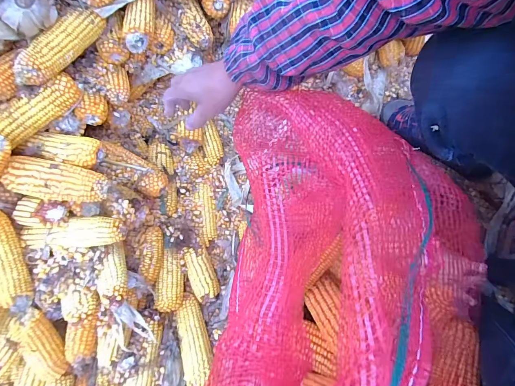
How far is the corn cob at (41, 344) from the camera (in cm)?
48.1
